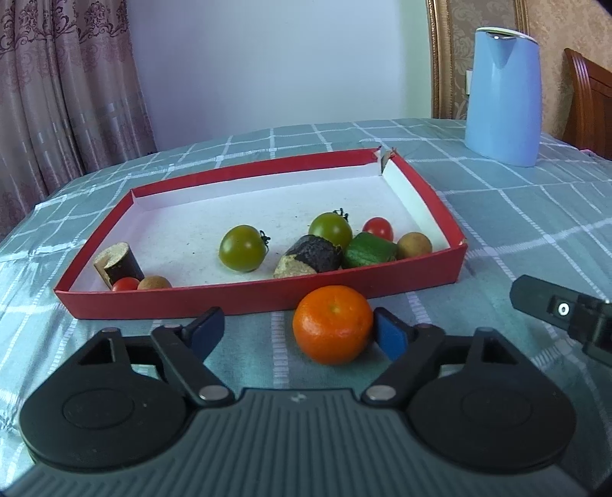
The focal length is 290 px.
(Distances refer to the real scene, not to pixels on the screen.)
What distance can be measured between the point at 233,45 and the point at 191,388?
3.904ft

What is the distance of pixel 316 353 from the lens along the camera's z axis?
0.138m

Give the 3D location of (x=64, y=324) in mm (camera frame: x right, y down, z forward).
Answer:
(-205, 71, 179)

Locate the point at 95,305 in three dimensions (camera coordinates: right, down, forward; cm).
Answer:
(-15.1, 4.6, 16.8)

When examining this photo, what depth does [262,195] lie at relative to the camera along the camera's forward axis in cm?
31.5

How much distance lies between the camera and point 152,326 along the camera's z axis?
0.177 meters

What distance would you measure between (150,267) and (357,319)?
188 millimetres

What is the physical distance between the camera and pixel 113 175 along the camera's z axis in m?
0.515

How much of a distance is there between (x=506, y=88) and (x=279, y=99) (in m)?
0.873

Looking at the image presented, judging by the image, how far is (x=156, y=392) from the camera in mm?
56

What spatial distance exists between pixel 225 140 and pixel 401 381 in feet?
1.935

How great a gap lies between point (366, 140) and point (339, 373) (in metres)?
0.410

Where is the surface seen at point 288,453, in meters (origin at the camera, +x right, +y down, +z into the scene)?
(-0.002, 0.040, 0.043)

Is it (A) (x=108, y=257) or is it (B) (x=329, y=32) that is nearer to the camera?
(A) (x=108, y=257)

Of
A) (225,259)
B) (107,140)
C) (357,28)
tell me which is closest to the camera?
(225,259)

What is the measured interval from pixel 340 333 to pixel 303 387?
3.7 cm

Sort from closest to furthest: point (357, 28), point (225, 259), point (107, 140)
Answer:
point (225, 259) → point (357, 28) → point (107, 140)

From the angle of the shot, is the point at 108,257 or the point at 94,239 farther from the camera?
the point at 94,239

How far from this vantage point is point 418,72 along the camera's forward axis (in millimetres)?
851

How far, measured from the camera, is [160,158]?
21.55 inches

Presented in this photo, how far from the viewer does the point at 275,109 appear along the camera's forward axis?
1.044 m

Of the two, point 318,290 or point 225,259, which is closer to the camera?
point 318,290

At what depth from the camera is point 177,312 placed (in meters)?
0.177
